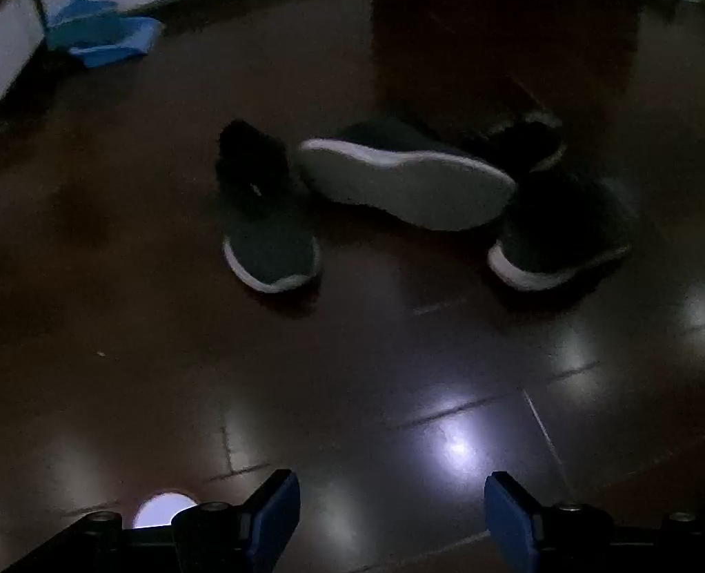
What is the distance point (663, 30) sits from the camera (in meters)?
1.145

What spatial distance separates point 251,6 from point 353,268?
108.4cm

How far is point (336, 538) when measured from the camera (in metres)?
0.397

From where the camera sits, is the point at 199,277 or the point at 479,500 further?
the point at 199,277

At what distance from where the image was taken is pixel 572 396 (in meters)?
0.462

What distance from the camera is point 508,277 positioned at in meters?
0.535

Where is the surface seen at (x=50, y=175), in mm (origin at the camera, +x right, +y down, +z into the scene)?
(-558, -224, 827)

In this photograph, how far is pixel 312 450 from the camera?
452 mm

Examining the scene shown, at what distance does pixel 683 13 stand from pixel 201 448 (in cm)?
185.2

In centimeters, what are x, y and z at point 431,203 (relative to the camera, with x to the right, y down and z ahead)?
(9.0, -9.8, 59.3)

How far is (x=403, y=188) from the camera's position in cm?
59.4

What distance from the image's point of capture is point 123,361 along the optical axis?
0.537 meters

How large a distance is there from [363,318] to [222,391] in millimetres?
165

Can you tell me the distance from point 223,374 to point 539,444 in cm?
32.0

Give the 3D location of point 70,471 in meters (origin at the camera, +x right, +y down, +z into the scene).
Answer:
(-0.299, 0.178, 0.454)

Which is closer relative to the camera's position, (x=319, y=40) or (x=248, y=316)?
(x=248, y=316)

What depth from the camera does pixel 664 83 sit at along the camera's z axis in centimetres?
89.9

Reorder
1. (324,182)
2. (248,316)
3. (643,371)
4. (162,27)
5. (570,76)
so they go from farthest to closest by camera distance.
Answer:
(162,27), (570,76), (324,182), (248,316), (643,371)

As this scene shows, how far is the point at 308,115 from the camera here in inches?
32.59

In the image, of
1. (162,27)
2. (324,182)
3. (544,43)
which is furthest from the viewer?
(162,27)

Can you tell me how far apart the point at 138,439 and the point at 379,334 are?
10.62 inches

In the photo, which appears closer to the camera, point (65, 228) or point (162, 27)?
point (65, 228)

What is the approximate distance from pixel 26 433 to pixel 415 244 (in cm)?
50.8
